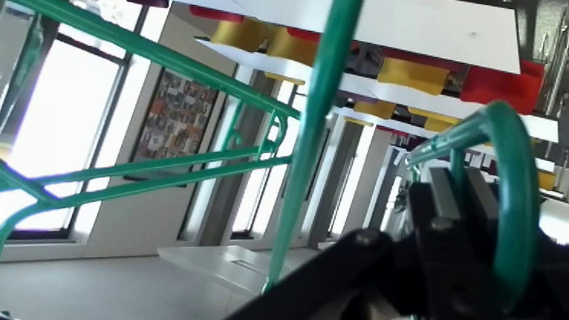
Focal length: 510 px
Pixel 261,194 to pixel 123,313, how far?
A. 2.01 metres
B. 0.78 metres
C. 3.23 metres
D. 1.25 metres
C.
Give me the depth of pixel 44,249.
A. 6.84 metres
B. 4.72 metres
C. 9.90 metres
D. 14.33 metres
B.
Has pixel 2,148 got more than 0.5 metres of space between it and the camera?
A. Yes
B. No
B.
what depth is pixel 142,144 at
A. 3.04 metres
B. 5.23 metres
B.
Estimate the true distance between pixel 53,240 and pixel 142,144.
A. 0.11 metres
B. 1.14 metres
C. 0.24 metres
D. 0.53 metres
B.
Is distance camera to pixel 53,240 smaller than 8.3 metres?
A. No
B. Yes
B.
